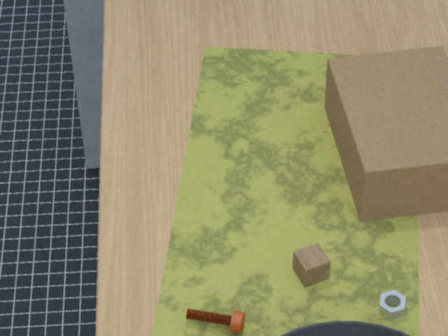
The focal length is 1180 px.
the block at pixel (311, 264) / the nut at pixel (392, 299) distance: 0.09 m
viewer distance to the nut at pixel (392, 299): 1.23 m
more remote of the box at pixel (391, 129) and the surface at (335, 10): the surface at (335, 10)
the surface at (358, 181) camera depth: 1.29 m
deeper of the bolt at pixel (219, 318) and the surface at (59, 321): the surface at (59, 321)
